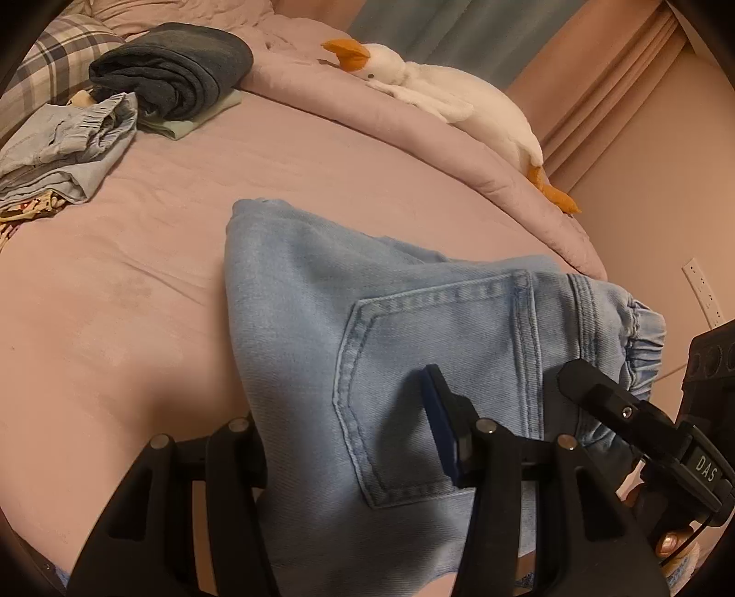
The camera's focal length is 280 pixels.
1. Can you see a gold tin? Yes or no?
no
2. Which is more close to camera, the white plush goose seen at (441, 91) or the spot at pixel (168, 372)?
the spot at pixel (168, 372)
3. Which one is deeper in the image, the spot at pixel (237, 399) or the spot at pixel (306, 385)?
the spot at pixel (237, 399)
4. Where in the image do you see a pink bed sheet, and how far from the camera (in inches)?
(138, 299), 6 inches
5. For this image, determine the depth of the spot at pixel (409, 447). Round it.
approx. 4 inches
